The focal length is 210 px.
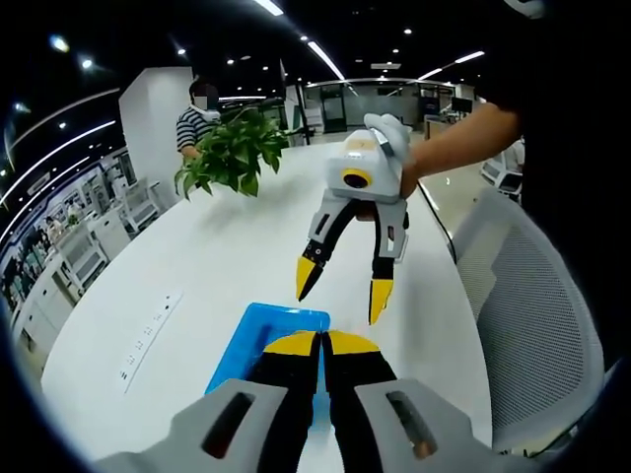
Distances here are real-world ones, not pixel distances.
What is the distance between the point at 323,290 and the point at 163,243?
62.3 cm

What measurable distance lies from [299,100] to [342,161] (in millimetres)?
1897

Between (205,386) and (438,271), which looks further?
(438,271)

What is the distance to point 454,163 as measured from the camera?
23.7 centimetres

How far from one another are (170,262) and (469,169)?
4430 millimetres

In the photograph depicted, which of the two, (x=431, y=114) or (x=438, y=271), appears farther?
(x=431, y=114)

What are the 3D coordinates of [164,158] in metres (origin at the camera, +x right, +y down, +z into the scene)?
(-2.250, -1.152, 2.226)

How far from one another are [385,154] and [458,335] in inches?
10.81

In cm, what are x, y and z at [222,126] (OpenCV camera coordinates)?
(-34.5, -39.3, 60.2)

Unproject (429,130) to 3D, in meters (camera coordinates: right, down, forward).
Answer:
(2.767, -2.721, 4.255)

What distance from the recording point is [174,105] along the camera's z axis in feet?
6.908

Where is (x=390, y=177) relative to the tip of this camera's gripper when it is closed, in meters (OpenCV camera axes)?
(0.060, -0.112, 0.058)

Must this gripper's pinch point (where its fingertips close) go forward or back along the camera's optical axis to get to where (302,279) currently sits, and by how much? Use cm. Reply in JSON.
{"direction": "forward", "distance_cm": 11.1}

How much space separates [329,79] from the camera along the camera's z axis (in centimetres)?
466.8

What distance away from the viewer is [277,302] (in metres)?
0.351

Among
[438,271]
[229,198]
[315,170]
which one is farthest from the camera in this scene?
[315,170]

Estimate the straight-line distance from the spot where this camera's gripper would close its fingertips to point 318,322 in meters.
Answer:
0.159

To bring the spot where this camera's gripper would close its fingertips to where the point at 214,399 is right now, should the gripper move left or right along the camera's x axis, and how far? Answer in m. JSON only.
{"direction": "left", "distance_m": 0.036}

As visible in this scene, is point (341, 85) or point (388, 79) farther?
point (341, 85)

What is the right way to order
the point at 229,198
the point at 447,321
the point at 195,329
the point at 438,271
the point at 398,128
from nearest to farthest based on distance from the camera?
1. the point at 398,128
2. the point at 447,321
3. the point at 195,329
4. the point at 438,271
5. the point at 229,198

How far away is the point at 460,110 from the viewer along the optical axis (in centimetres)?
344.9

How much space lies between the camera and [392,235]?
20.6 cm

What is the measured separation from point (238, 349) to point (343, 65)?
19.502 feet

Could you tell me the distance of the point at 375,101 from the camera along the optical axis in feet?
16.306

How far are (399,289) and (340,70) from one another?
5988 millimetres

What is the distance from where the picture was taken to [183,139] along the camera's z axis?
1.083m

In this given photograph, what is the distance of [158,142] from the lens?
2.093 metres
